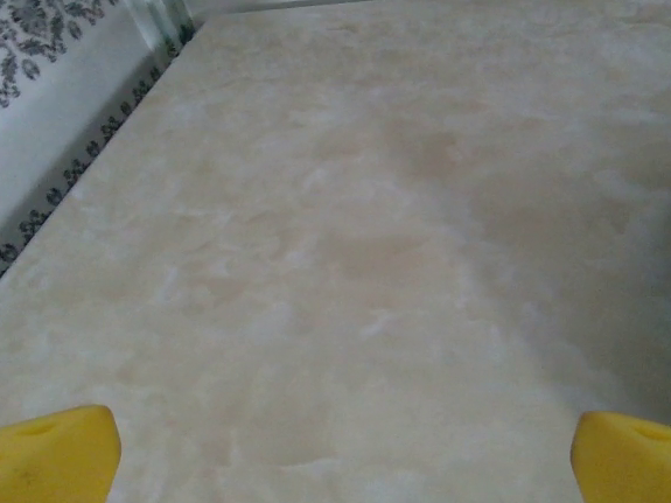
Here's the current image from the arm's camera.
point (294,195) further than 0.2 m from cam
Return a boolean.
true
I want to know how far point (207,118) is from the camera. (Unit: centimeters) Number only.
33.4
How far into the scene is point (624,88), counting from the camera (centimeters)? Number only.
26.1
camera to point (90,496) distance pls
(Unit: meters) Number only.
0.085
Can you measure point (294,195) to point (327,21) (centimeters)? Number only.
20.5
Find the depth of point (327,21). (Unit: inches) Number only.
15.3
